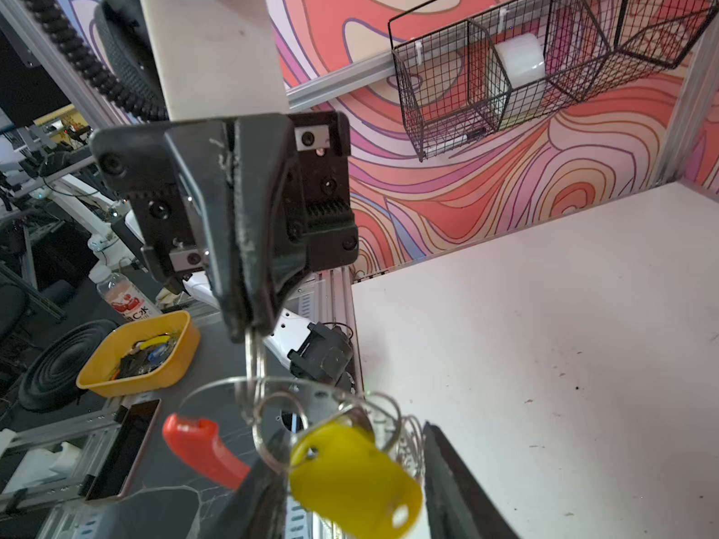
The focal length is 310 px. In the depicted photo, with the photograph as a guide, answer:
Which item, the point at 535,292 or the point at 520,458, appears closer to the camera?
the point at 520,458

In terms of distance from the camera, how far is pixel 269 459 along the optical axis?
77mm

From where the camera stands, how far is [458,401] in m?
0.469

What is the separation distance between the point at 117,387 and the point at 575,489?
0.801 metres

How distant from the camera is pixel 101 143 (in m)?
0.105

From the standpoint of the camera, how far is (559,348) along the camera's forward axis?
1.590 ft

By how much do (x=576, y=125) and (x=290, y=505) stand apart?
0.811 m

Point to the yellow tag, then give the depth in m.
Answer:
(354, 480), 0.078 m

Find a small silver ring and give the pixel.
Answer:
(259, 436)

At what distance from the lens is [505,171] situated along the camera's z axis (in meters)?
0.668

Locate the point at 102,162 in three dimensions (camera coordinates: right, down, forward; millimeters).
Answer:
(-94, -37, 109)

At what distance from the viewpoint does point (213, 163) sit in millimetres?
93

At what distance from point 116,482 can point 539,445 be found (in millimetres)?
678

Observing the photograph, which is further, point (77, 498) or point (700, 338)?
point (77, 498)

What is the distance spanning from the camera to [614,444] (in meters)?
0.385

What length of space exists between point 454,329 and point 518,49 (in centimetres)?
40.3

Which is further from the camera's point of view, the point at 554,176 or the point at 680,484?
the point at 554,176

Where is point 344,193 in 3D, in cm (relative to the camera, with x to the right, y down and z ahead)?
(-0.8, -3.8, 16.3)

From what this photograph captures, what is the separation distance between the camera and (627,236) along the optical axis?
595 millimetres
